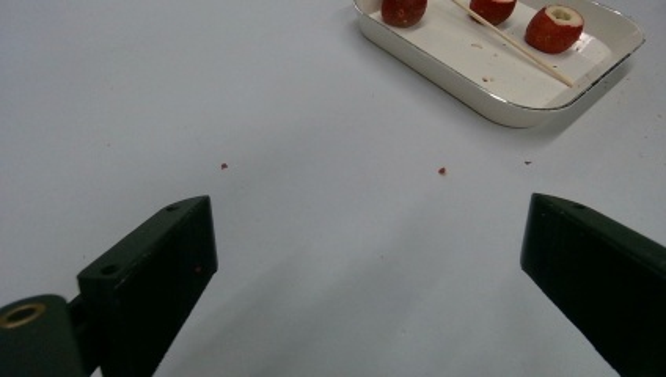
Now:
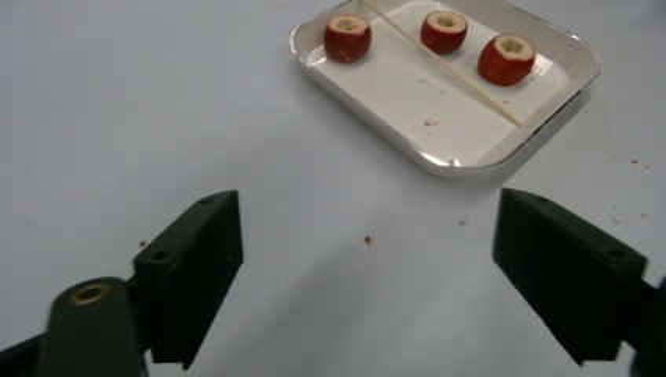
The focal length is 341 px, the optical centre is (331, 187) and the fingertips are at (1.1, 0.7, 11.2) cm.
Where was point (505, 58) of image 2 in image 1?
[556, 23]
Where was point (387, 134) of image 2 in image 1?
[452, 81]
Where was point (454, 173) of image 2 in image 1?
[520, 116]
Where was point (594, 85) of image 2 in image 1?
[634, 57]
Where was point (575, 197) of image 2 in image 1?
[629, 147]
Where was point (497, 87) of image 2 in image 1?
[544, 54]
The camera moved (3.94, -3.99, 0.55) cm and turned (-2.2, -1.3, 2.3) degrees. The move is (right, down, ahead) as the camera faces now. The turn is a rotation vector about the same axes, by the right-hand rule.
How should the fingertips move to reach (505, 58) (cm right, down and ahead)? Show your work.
Match in image 1: (556, 23)
Lens distortion: small
With the camera's turn undone = (556, 23) rotated by (2.2, 1.3, -2.3) degrees = (565, -6)
Disparity in y = -6 − 58 = -64 px
Pixels from centre = -6 − 187 = -193 px
Depth = (focal length × move down − pixels from centre × move ahead) ÷ disparity = (341 × (-3.99) − (-193) × 0.55) ÷ (-64) = (-1360.59 − (-106.15)) ÷ (-64) = -1254.44 ÷ (-64) = 19.6 cm
Right of the camera = (x − centre x) × depth ÷ focal length = (505 − 331) × 19.6 ÷ 341 = 10.0 cm
Down from the camera = (y − centre y) × depth ÷ focal length = (58 − 187) × 19.6 ÷ 341 = -7.4 cm
Offset = (right, down, depth) − fingertips = (10.0, -7.4, 19.6) − (1.1, 0.7, 11.2) = (8.9, -8.1, 8.4) cm
Between the fingers? no
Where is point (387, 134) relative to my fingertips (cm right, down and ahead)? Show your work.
Match in image 1: (452, 81)
Lens distortion: small
With the camera's turn undone = (452, 81) rotated by (2.2, 1.3, -2.3) degrees = (458, 60)
Disparity in y = 60 − 134 = -74 px
Pixels from centre = 60 − 187 = -127 px
Depth = (focal length × move down − pixels from centre × move ahead) ÷ disparity = (341 × (-3.99) − (-127) × 0.55) ÷ (-74) = (-1360.59 − (-69.85)) ÷ (-74) = -1290.74 ÷ (-74) = 17.4 cm
Right of the camera = (x − centre x) × depth ÷ focal length = (387 − 331) × 17.4 ÷ 341 = 2.9 cm
Down from the camera = (y − centre y) × depth ÷ focal length = (134 − 187) × 17.4 ÷ 341 = -2.7 cm
Offset = (right, down, depth) − fingertips = (2.9, -2.7, 17.4) − (1.1, 0.7, 11.2) = (1.8, -3.4, 6.2) cm
Between the fingers? no
